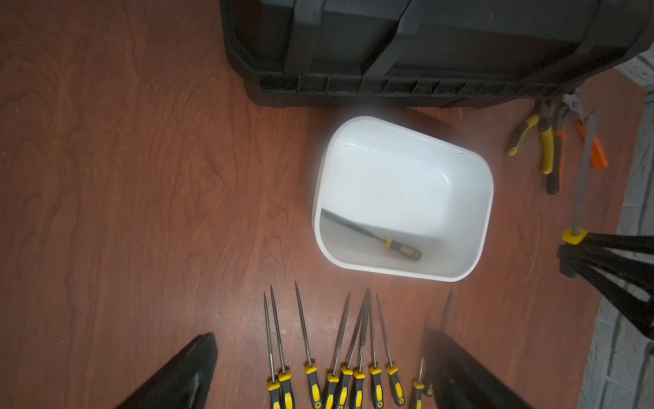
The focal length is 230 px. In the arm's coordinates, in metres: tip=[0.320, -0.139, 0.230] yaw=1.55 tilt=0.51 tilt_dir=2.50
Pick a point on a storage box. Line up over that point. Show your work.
Storage box: at (389, 176)
Going straight down, the gripper lands at: (270, 241)
Offset right in the picture ≈ 0.173 m
Offset up in the picture ≈ 0.082 m
Picture right, in the arm's axes = (cos(yaw), sin(yaw)) = (cos(1.55), sin(1.55)) = (0.021, 1.000)
Picture up, in the arm's axes = (-sin(yaw), cos(yaw)) = (-1.000, 0.021)
Move = offset right × picture right + offset up × picture up = 0.173 × (0.021, 1.000) + 0.082 × (-1.000, 0.021) = (-0.078, 0.175) m
Goal = tip + move = (0.320, -0.139) + (-0.078, 0.175) = (0.242, 0.036) m
Length of the move = √((-0.078)² + 0.175²) = 0.192 m
Lined up already (within 0.02 m)? 0.192 ≥ 0.02, so no
